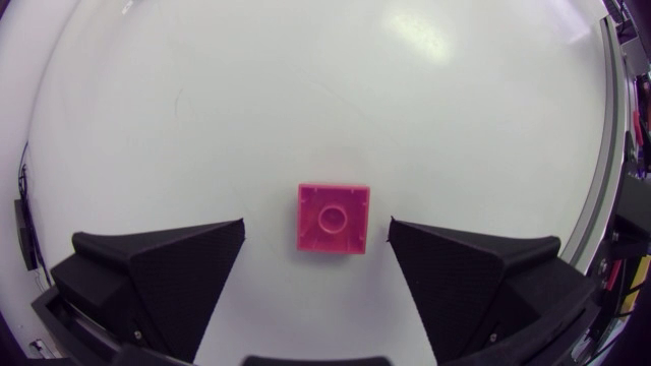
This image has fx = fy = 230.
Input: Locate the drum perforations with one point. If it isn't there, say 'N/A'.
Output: N/A
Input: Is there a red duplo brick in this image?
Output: yes
